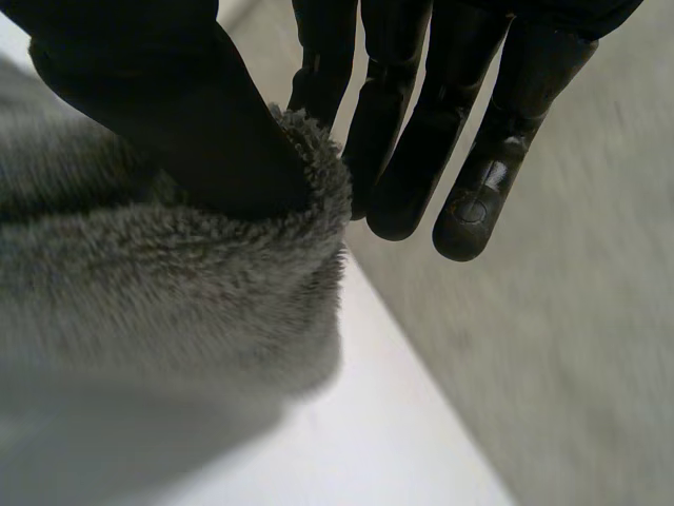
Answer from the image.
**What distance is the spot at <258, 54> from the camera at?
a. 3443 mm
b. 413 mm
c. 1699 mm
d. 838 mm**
d

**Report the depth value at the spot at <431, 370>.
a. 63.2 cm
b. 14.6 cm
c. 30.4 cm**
a

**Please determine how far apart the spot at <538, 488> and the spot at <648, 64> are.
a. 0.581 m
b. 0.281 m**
a

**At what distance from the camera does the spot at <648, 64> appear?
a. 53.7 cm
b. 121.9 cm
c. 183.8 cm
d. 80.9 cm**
a

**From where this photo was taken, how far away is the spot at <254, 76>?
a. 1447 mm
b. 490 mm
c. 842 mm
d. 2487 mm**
c

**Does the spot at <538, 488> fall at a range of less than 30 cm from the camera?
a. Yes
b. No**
b

